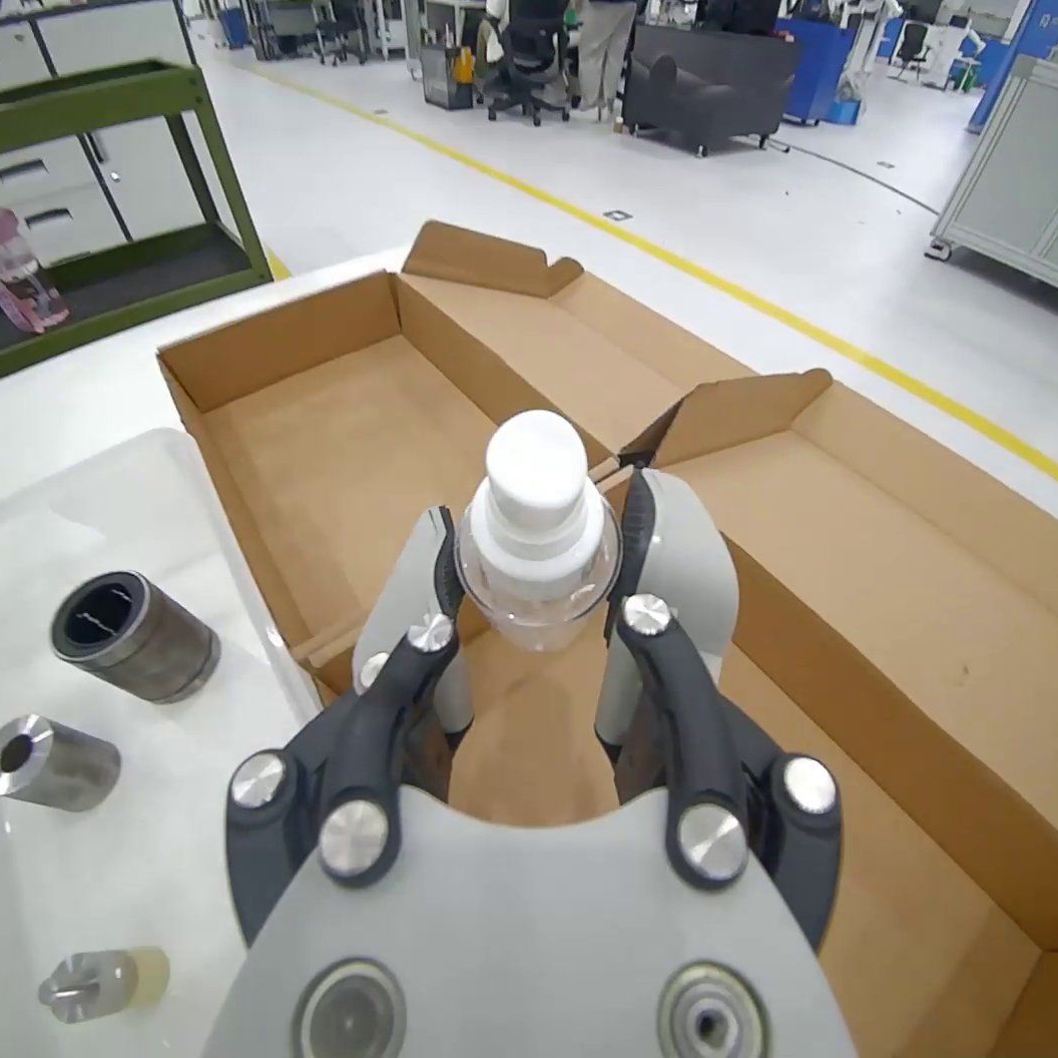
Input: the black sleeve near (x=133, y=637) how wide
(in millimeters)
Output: Roughly 52 millimeters.
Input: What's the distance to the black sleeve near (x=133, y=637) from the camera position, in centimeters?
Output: Roughly 22.6 centimeters.
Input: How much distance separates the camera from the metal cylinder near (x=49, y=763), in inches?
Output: Roughly 8.1 inches.
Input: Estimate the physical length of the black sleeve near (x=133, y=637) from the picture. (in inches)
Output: Roughly 3.2 inches.
